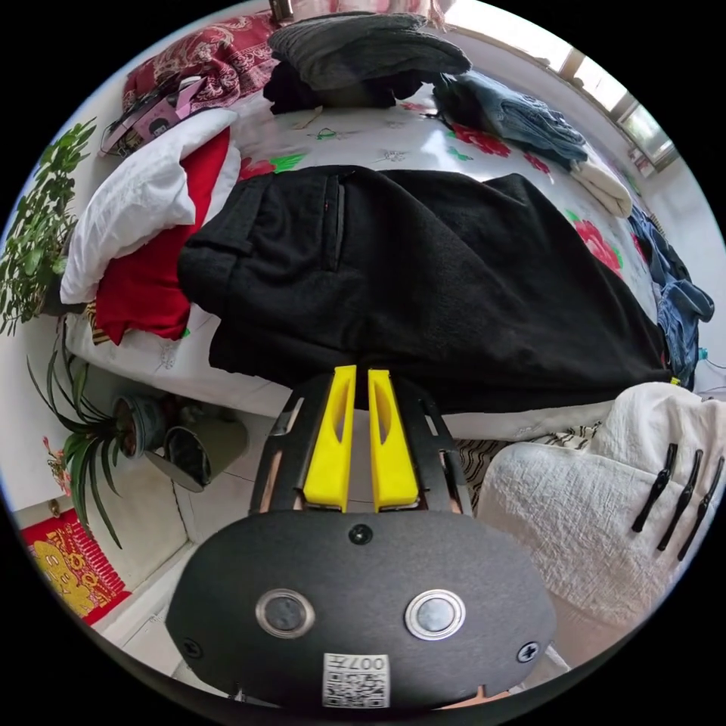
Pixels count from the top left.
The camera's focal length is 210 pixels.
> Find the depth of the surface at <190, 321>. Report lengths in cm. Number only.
23.8
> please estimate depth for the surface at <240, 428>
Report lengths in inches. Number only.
43.7
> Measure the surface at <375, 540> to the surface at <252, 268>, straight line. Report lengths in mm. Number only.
211
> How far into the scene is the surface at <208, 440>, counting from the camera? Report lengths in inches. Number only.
31.9
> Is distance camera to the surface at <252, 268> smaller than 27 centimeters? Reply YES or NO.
YES
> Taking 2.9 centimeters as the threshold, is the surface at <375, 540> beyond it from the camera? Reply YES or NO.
YES
